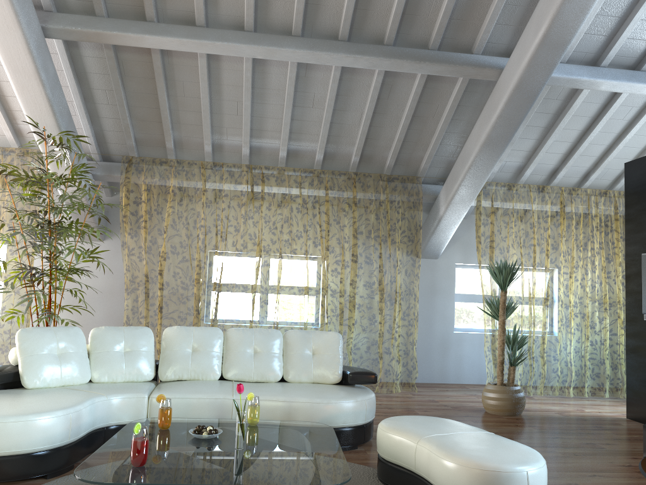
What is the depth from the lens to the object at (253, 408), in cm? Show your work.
Opposite edges: (252, 392), (251, 425)
Physical span across the view ≈ 19.4 cm
Apparent span = √((252 − 251)² + (425 − 392)²) = 33 px
Focal length ≈ 560 px
Depth = focal length × physical span ÷ apparent span = 560 × 19.4 ÷ 33 = 329.2 cm
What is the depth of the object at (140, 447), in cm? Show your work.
Opposite edges: (140, 423), (137, 466)
Physical span across the view ≈ 19.4 cm
Apparent span = √((140 − 137)² + (466 − 423)²) = 43 px
Depth = focal length × physical span ÷ apparent span = 560 × 19.4 ÷ 43 = 252.7 cm
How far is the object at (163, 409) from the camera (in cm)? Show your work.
Opposite edges: (163, 394), (165, 429)
Physical span across the view ≈ 19.8 cm
Apparent span = √((165 − 163)² + (429 − 394)²) = 35 px
Depth = focal length × physical span ÷ apparent span = 560 × 19.8 ÷ 35 = 316.8 cm
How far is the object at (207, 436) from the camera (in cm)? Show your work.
Opposite edges: (188, 432), (222, 431)
Physical span across the view ≈ 18.6 cm
Apparent span = √((222 − 188)² + (432 − 431)²) = 34 px
Depth = focal length × physical span ÷ apparent span = 560 × 18.6 ÷ 34 = 306.4 cm
